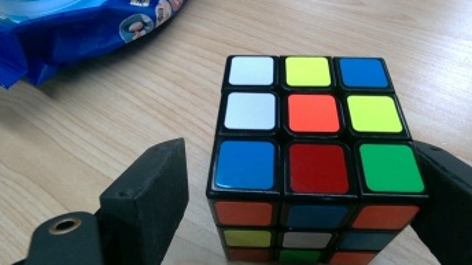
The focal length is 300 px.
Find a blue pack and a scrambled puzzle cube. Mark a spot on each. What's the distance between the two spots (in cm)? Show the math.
Blue pack: at (52, 24), depth ≈ 15.9 cm
Scrambled puzzle cube: at (317, 194), depth ≈ 6.6 cm
Difference across the image ≈ 14.6 cm
Depth difference = 15.9 − 6.6 = 9.3 cm
Total distance = √(difference across the image² + depth difference²) = √(14.6² + 9.3²) = 17.3 cm
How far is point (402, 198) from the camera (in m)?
0.07
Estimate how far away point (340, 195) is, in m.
0.07
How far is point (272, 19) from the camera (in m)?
0.22
